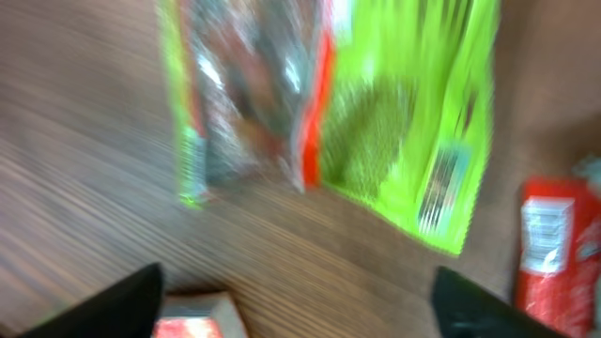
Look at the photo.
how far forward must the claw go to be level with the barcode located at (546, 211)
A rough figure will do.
2 inches

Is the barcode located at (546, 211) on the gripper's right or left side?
Right

